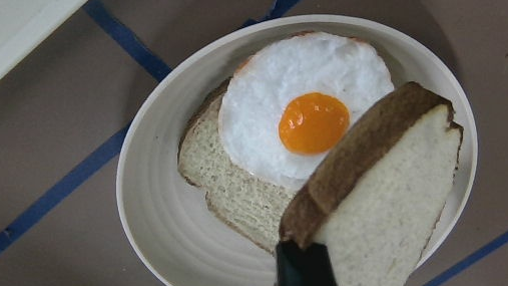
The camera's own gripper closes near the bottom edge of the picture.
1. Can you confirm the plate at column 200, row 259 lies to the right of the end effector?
no
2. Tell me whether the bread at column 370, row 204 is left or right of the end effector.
Right.
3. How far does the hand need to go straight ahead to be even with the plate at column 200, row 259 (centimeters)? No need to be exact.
12 cm along the approach axis.
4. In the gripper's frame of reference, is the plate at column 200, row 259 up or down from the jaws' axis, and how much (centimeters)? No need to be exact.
Shift 5 cm down.
